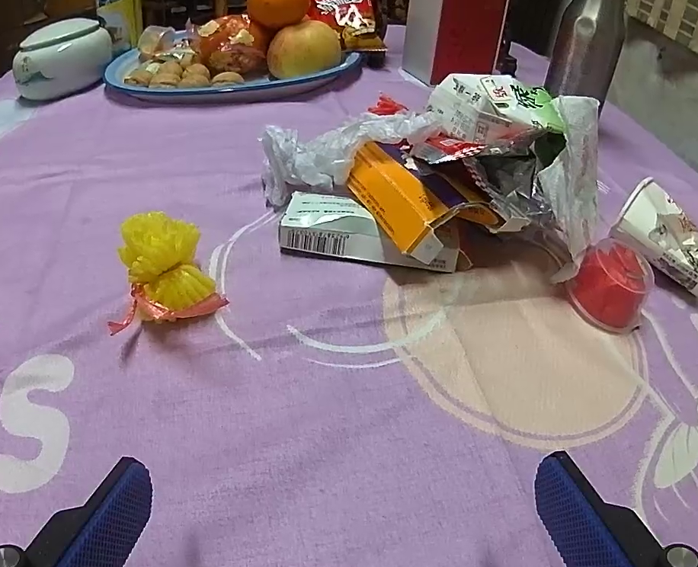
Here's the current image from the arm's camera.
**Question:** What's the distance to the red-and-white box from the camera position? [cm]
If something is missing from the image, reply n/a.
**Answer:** 48.1 centimetres

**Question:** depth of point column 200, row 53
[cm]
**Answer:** 46.7 centimetres

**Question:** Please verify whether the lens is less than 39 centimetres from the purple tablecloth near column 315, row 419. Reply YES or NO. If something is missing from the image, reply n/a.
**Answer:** YES

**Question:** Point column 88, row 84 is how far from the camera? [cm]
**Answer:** 49.1 centimetres

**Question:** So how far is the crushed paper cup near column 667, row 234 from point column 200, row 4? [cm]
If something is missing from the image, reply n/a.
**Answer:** 392.4 centimetres

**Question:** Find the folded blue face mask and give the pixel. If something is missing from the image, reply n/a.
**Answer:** n/a

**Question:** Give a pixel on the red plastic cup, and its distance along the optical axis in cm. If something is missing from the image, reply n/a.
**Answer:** column 609, row 286, 23.6 centimetres

